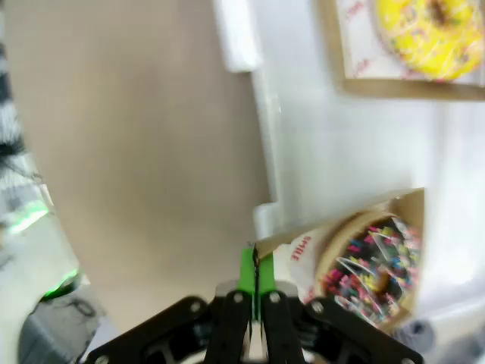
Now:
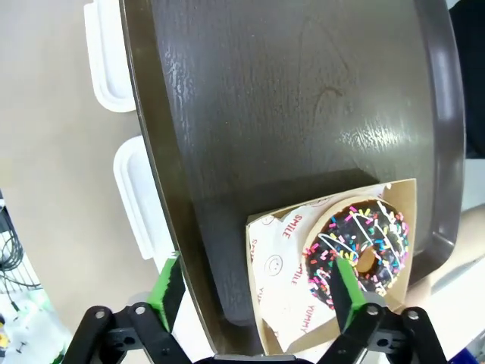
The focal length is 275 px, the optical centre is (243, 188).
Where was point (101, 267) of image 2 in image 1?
[136, 107]
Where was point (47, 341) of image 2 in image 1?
[45, 260]
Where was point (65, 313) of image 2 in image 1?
[60, 208]
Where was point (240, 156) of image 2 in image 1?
out of view
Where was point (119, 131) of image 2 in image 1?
out of view
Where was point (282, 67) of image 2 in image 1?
out of view
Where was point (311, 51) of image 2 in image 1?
out of view
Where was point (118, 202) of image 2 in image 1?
out of view
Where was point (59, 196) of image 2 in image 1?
out of view
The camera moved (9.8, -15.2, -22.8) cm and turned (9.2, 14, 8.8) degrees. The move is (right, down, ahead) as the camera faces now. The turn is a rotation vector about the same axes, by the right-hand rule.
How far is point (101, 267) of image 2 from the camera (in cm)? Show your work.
Same point in image 1: (136, 107)
Lens distortion: too large to triangulate
Depth by eye: about 41.7 cm
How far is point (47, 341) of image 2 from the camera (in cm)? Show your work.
Same point in image 1: (45, 260)
Lens distortion: too large to triangulate
Depth by eye: about 48.9 cm
